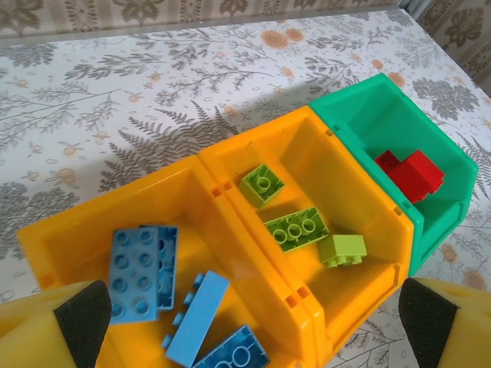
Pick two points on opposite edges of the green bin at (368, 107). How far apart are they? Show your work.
Actual size ≈ 18.2 cm
Opposite edges: (361, 81), (450, 232)
Apparent size = sqrt((450 - 361)^2 + (232 - 81)^2) = 175 px
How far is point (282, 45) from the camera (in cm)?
43.8
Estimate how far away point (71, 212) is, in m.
0.180
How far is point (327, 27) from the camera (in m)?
0.491
